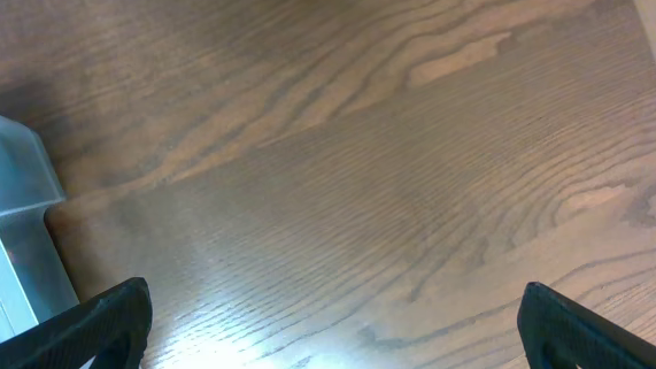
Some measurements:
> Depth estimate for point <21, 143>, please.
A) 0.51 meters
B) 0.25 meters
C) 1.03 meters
B
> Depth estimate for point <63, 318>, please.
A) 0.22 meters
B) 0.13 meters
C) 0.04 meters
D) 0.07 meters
D
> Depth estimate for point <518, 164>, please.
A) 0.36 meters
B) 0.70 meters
A
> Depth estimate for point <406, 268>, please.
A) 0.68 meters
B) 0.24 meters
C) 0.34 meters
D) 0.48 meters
C
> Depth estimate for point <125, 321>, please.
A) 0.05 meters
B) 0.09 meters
B
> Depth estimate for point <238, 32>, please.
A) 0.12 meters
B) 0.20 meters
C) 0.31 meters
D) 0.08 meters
C
